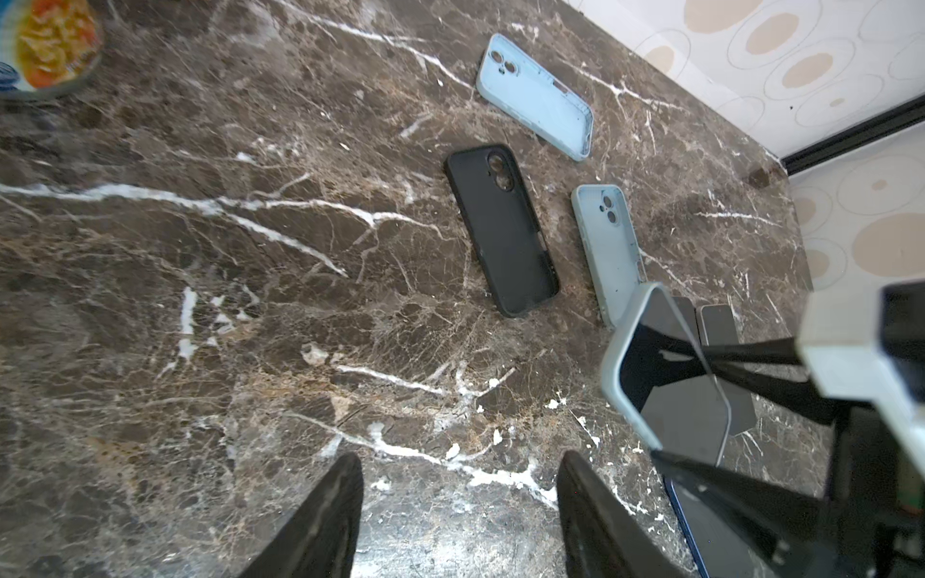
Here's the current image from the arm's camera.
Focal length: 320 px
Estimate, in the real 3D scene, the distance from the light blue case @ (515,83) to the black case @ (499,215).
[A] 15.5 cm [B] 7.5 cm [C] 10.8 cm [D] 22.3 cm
[A] 15.5 cm
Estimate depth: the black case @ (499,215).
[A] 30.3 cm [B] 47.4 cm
[A] 30.3 cm
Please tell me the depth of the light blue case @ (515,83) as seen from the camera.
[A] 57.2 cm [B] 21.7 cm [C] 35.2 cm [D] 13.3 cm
[C] 35.2 cm
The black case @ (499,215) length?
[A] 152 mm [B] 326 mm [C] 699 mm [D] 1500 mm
[A] 152 mm
